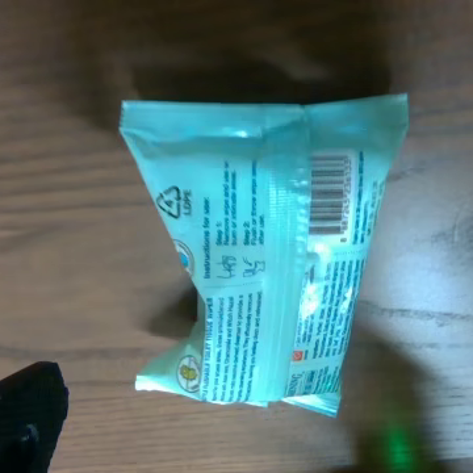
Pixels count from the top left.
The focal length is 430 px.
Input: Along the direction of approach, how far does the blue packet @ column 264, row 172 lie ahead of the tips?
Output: 1.9 inches.
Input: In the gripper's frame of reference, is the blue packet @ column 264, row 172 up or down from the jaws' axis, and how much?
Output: Up 1.4 inches.
